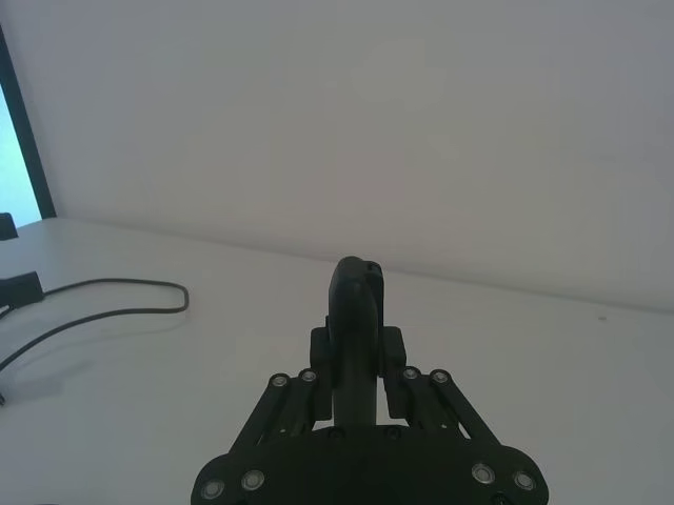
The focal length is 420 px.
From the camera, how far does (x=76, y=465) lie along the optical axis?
308 millimetres

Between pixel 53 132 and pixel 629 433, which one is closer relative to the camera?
pixel 629 433

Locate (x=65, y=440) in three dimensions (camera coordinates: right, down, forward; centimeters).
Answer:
(-21.4, 14.9, 32.7)

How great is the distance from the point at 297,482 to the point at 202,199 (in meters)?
0.599

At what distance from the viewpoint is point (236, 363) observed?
0.406 meters

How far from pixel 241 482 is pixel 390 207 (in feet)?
1.563

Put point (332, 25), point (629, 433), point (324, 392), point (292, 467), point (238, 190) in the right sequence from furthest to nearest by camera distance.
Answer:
point (238, 190), point (332, 25), point (629, 433), point (324, 392), point (292, 467)

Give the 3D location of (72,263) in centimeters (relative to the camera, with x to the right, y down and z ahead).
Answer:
(-37.6, 1.5, 58.8)

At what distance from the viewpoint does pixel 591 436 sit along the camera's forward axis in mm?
334

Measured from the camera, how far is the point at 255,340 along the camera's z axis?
437 mm

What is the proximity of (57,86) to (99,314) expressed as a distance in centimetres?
40.5

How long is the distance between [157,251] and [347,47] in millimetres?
389

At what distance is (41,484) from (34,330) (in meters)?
0.218

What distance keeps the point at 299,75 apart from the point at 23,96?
0.498m

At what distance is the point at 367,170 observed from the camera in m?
0.538

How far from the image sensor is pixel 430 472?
10.0 centimetres

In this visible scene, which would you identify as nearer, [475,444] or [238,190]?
[475,444]

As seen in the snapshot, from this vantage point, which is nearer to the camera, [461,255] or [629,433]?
[629,433]

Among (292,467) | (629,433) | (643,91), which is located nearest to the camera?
(292,467)

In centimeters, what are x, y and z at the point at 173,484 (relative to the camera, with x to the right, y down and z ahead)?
(-11.7, 16.7, 29.6)

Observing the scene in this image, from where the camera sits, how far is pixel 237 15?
505mm

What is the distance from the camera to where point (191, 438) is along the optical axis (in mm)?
329

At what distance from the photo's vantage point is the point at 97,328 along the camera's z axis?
457mm
